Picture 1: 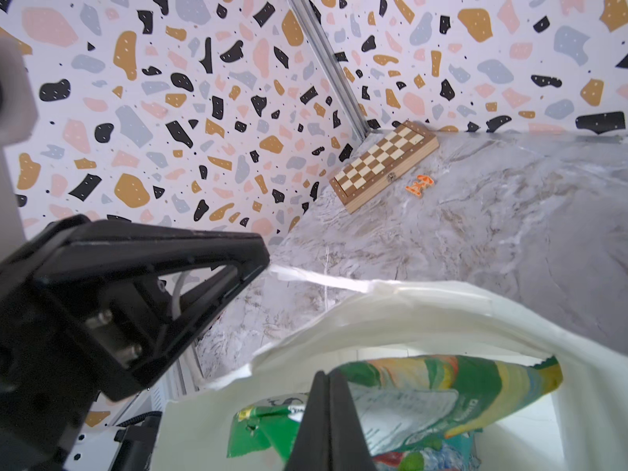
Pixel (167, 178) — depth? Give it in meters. Approximately 0.596 metres.
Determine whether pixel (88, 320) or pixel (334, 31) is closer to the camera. Pixel (88, 320).
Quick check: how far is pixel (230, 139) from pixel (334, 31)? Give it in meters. Approximately 0.344 metres.
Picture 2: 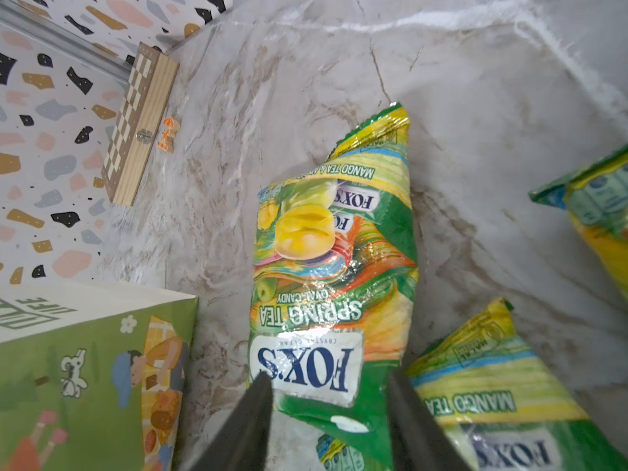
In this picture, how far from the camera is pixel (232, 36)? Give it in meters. Approximately 0.327 metres.
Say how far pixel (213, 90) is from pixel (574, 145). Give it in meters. Approximately 0.361 metres.
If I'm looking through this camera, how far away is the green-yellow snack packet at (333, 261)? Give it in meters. Approximately 0.148 metres.
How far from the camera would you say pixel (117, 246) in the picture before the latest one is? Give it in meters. Approximately 0.114 metres.
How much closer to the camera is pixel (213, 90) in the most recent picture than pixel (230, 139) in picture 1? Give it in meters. 0.298 metres.
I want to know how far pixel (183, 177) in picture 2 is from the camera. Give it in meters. Approximately 0.364 metres.
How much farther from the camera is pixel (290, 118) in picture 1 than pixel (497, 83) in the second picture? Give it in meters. 0.566 metres.
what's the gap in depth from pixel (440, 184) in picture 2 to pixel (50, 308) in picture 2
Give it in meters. Approximately 0.062 metres.
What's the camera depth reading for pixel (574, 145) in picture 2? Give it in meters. Approximately 0.108 metres.
